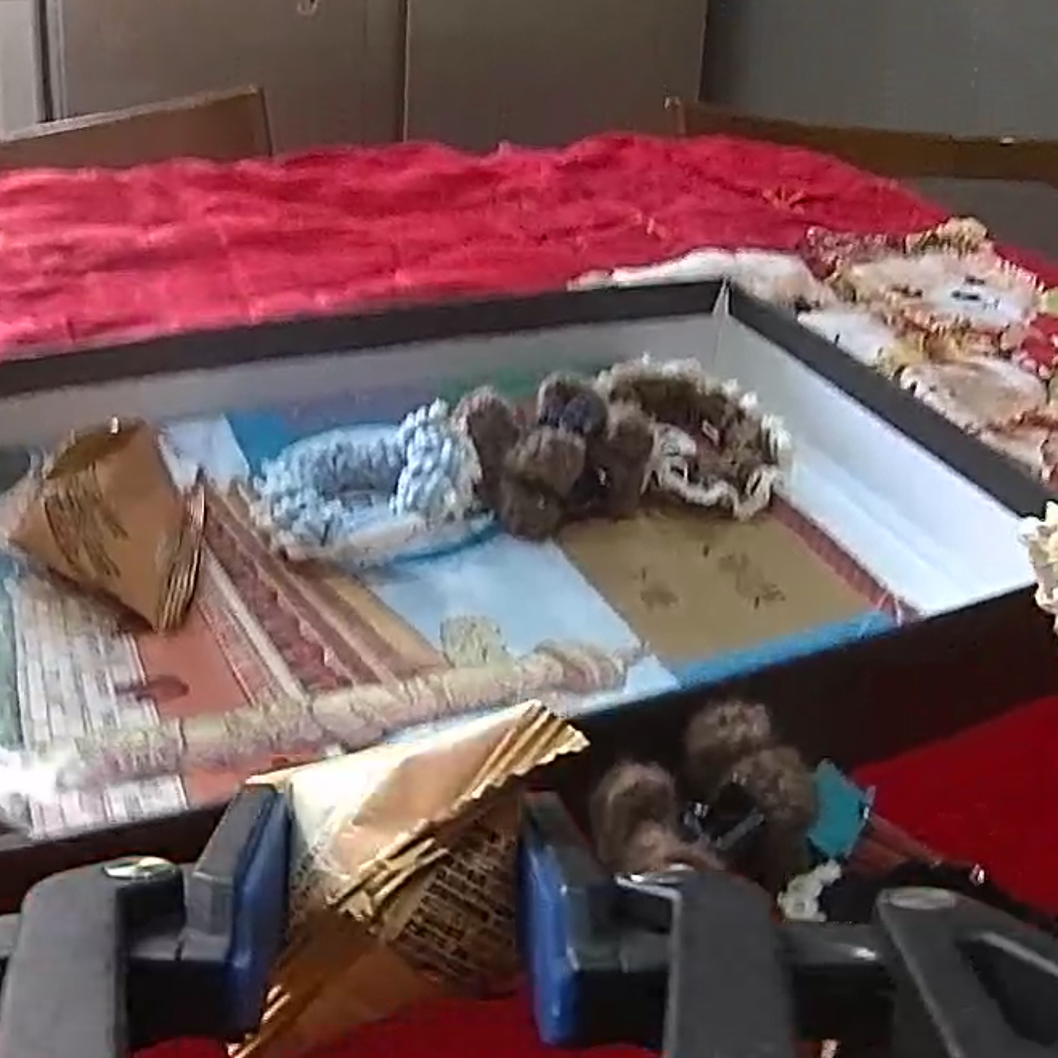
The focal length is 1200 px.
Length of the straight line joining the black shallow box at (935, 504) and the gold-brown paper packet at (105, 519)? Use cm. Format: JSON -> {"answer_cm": 25.3}
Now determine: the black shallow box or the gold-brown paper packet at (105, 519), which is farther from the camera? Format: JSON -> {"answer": "black shallow box"}
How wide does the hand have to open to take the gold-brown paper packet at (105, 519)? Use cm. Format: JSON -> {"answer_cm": 4.8}
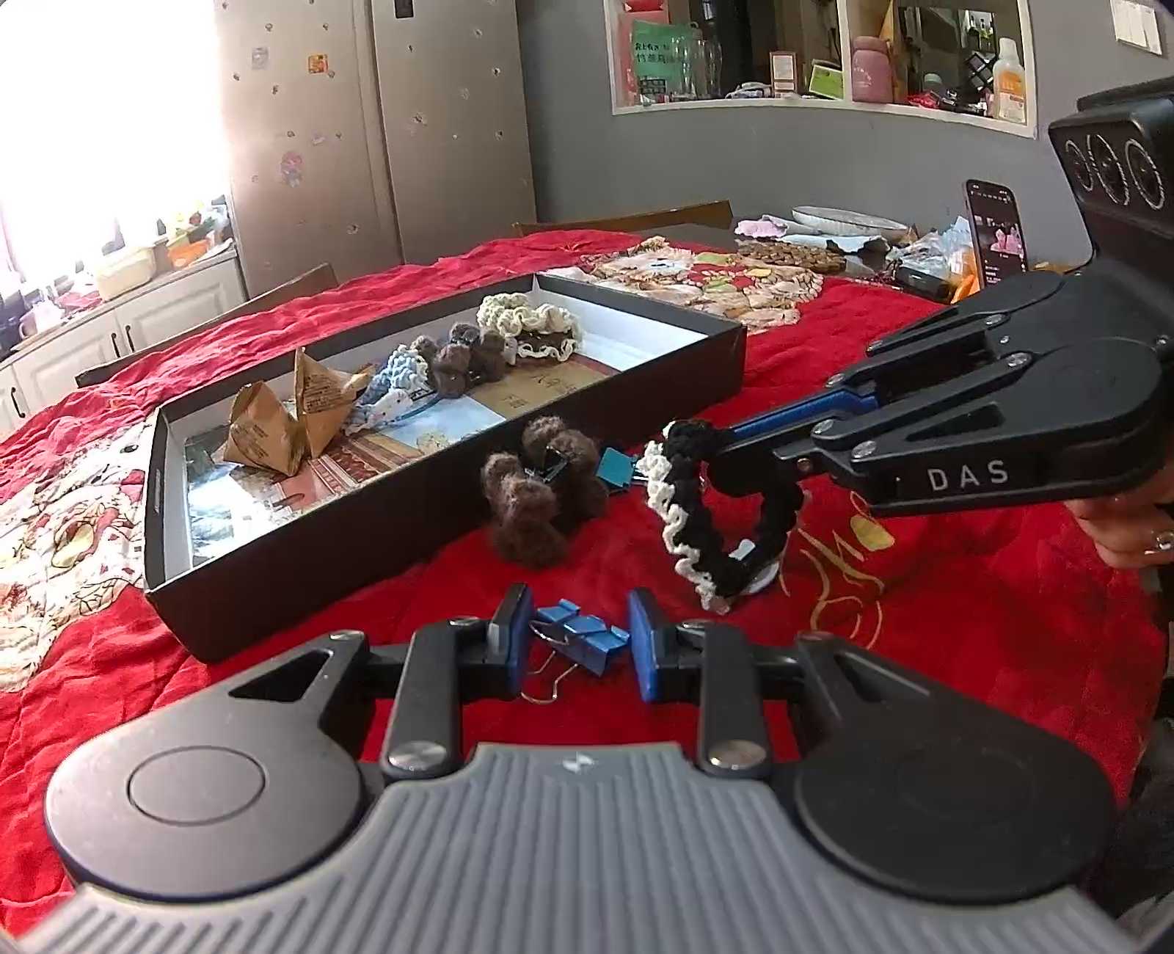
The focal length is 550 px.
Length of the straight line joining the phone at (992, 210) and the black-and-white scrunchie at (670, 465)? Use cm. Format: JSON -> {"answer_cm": 54.6}
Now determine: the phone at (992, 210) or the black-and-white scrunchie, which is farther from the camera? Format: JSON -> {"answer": "phone"}
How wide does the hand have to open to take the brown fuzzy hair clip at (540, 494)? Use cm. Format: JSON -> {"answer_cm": 5.4}
